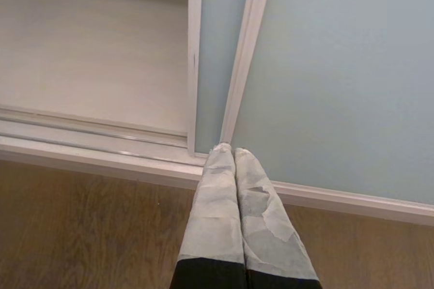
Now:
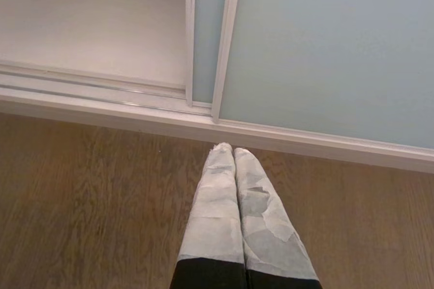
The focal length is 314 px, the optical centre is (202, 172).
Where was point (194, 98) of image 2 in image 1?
[197, 147]
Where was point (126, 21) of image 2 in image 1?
[124, 58]
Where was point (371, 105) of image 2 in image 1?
[392, 170]
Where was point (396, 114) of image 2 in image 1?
[420, 179]
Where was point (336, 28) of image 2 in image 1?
[360, 103]
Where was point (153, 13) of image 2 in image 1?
[153, 49]
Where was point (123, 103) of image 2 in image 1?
[119, 152]
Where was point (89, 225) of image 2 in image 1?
out of view
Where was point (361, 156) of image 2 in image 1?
[377, 211]
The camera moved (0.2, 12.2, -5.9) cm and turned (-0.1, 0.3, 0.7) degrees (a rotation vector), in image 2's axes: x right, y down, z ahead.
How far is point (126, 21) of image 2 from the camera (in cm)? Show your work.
In image 1: (124, 58)
Lens distortion: small
Without the rotation = (124, 58) rotated by (0.1, -0.3, -0.7) degrees = (121, 58)
Shift in y = 58 - 21 = 37 px
Pixels from centre = 58 - 172 = -114 px
Depth = (focal length × move down - pixels from centre × move ahead) / shift = (314 × 12.2 - (-114) × (-5.9)) / 37 = (3830.8 - 672.6) / 37 = 3158.2 / 37 = 85.4 cm
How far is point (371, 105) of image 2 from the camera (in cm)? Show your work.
In image 1: (392, 170)
Lens distortion: small
Without the rotation = (392, 170) rotated by (0.1, -0.3, -0.7) degrees = (390, 167)
Shift in y = 167 - 105 = 62 px
Pixels from centre = 167 - 172 = -5 px
Depth = (focal length × move down - pixels from centre × move ahead) / shift = (314 × 12.2 - (-5) × (-5.9)) / 62 = (3830.8 - 29.5) / 62 = 3801.3 / 62 = 61.3 cm
